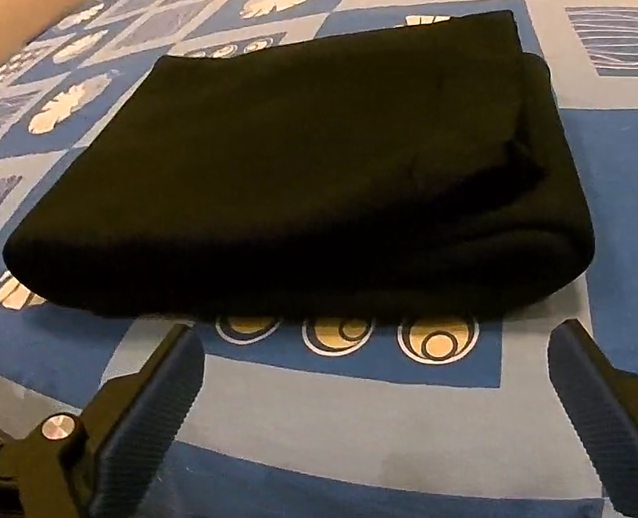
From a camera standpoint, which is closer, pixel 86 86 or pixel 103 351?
pixel 103 351

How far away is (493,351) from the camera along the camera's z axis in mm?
182

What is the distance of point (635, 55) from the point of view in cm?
29.6

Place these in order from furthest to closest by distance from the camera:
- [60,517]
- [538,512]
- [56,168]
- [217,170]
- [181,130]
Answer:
[56,168] → [181,130] → [217,170] → [538,512] → [60,517]

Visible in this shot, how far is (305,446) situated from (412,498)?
4.6cm

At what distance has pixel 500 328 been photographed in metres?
0.188

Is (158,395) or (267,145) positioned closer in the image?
(158,395)

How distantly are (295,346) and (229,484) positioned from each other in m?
0.069

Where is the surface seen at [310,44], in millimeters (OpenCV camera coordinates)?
(-8, -143, 302)

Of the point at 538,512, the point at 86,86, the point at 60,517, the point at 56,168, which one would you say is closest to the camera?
the point at 60,517

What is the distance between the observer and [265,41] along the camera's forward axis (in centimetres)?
49.3

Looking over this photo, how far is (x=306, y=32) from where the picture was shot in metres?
0.479

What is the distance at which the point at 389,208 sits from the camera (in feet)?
0.604

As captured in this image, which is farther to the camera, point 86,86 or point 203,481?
point 86,86

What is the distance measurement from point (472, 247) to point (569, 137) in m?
0.134

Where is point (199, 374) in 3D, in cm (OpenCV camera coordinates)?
(-3.0, 2.9, 11.5)

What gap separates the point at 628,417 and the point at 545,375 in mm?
105

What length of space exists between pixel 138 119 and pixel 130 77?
11.03 inches

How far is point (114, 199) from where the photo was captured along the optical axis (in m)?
0.243

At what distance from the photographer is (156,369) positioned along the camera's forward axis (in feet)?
0.312

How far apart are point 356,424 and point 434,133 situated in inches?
5.00

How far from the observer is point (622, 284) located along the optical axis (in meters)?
0.180

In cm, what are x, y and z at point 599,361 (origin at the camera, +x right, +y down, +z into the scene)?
(5.6, 2.3, 8.5)
